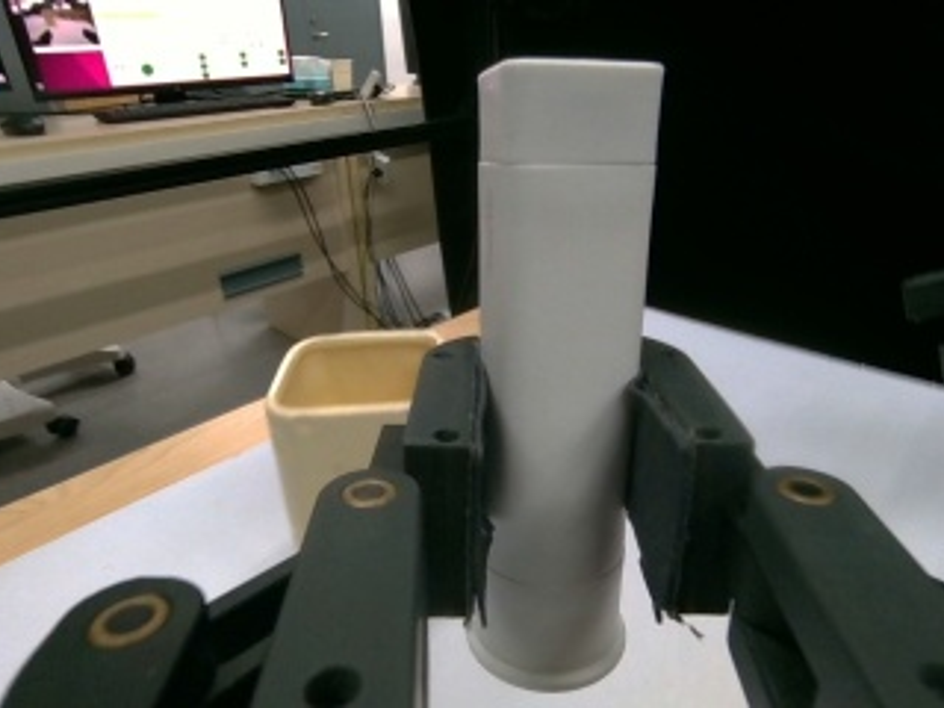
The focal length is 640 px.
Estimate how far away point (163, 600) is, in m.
0.058
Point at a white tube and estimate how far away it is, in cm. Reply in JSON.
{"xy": [567, 110], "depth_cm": 7.9}
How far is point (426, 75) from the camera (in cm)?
142.8
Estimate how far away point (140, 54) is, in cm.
151.9
